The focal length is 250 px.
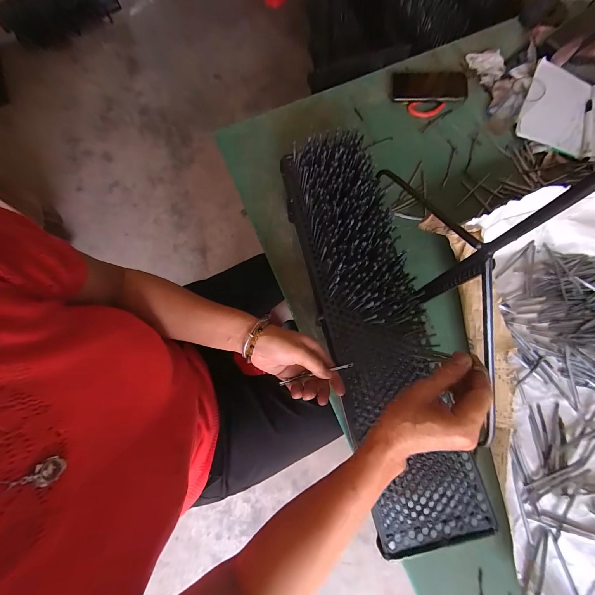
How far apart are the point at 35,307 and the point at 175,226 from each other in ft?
3.901

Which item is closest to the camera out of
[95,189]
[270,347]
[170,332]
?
[270,347]

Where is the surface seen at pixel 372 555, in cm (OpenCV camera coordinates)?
(24.9, 86.1, 84.2)

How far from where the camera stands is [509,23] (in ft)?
2.019

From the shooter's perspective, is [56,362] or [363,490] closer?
[56,362]

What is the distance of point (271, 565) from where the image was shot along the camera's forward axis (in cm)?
24.6

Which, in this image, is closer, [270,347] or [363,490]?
[363,490]

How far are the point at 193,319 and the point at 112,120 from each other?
1883mm

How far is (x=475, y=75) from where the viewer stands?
1.922ft

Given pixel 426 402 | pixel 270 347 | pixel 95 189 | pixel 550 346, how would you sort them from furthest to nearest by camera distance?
pixel 95 189
pixel 550 346
pixel 270 347
pixel 426 402

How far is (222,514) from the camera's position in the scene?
0.940 meters

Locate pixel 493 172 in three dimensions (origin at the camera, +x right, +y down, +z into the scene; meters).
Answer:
(0.400, -0.255, 0.515)

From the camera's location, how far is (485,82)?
0.569m

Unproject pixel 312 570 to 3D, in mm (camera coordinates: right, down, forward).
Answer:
(13, 250, 231)

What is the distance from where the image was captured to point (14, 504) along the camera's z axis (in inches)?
6.08

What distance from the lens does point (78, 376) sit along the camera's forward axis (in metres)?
0.210

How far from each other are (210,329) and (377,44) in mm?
1336

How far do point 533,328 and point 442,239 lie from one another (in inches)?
8.59

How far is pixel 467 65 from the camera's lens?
59.3 cm

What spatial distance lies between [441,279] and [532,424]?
32.3 centimetres

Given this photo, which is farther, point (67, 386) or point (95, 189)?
point (95, 189)

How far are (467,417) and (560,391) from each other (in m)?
0.344

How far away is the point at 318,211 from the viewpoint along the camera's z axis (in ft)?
1.247
